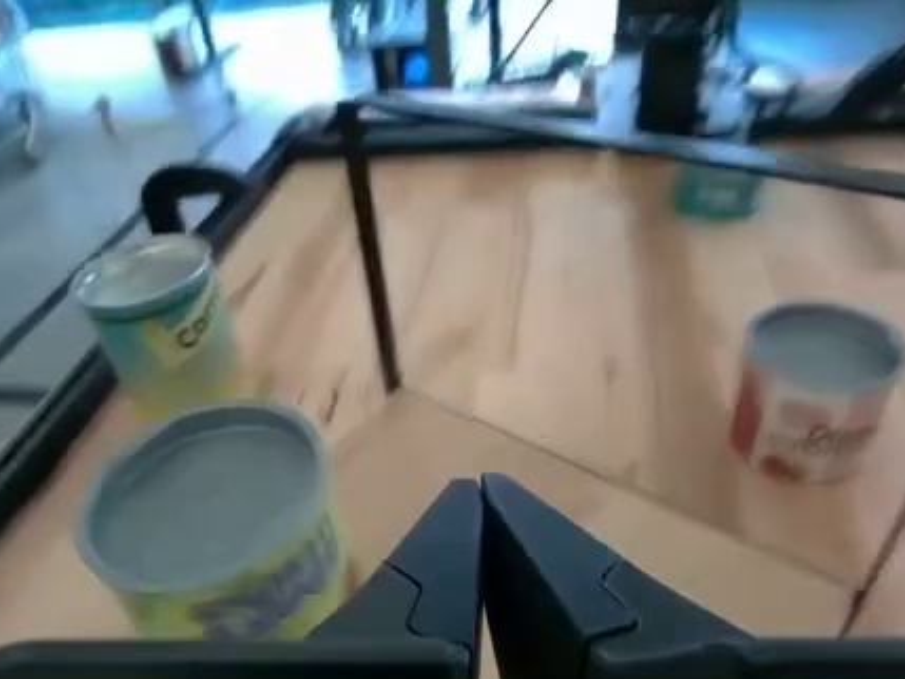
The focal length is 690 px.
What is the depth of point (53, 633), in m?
0.301
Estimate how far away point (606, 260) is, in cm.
47.9
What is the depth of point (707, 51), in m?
0.576
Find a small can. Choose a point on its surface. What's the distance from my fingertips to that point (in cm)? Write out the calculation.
Where the fingertips would meet: at (475, 506), depth ~ 11.0 cm
Small can: at (148, 294), depth ~ 32.1 cm
Ahead = object depth - fingertip depth = 32.1 - 11.0 = 21.1 cm
Right of the fingertips ~ -13.4 cm
Down from the fingertips ~ -6.3 cm
Total distance = sqrt(ahead**2 + right**2 + down**2) = sqrt(21.1**2 + (-13.4)**2 + (-6.3)**2) = 25.8 cm
